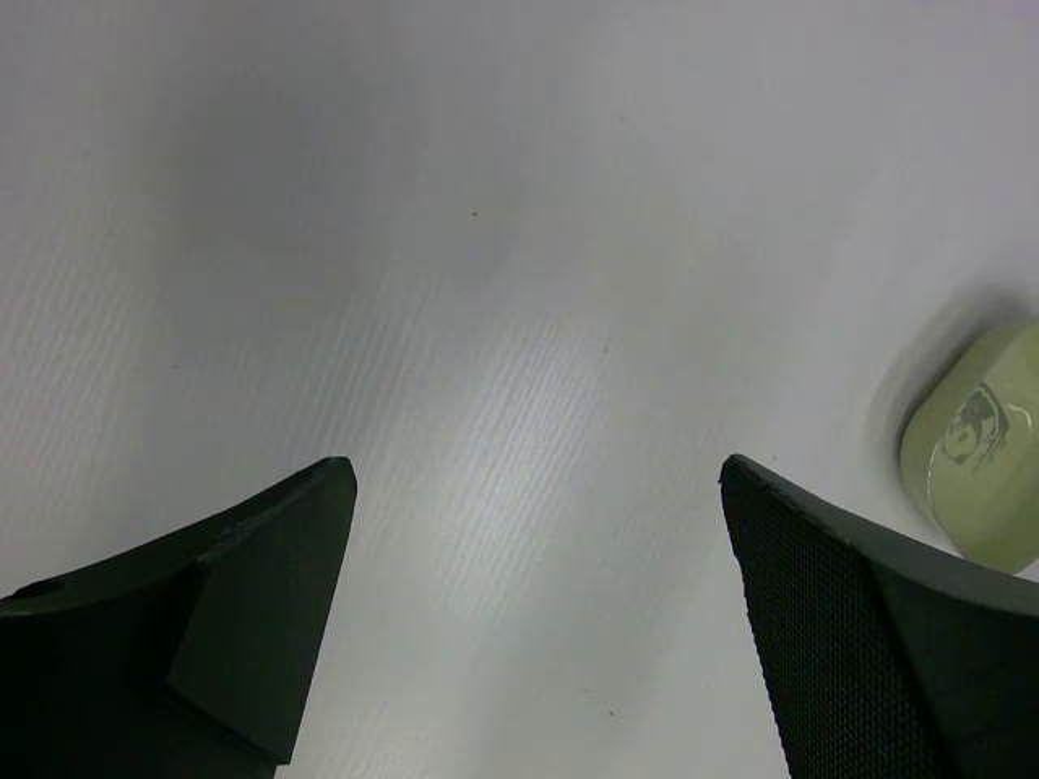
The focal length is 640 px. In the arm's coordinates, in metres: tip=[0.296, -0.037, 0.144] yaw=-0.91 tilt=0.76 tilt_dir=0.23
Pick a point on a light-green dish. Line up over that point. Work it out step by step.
Light-green dish: at (971, 437)
Spot straight below the gripper: (422, 381)
Offset right in the picture ≈ 0.342 m
Offset up in the picture ≈ -0.058 m
Picture right, in the arm's axes = (cos(yaw), sin(yaw)) = (cos(-0.91), sin(-0.91)) = (0.614, -0.790)
Picture up, in the arm's axes = (-sin(yaw), cos(yaw)) = (0.790, 0.614)
Move = offset right × picture right + offset up × picture up = 0.342 × (0.614, -0.790) + (-0.058) × (0.790, 0.614) = (0.164, -0.306) m
New position = tip + move = (0.296, -0.037) + (0.164, -0.306) = (0.460, -0.343) m
Length of the move = √(0.164² + (-0.306)²) = 0.347 m
Already lined up (within 0.02 m)? 0.347 ≥ 0.02, so no
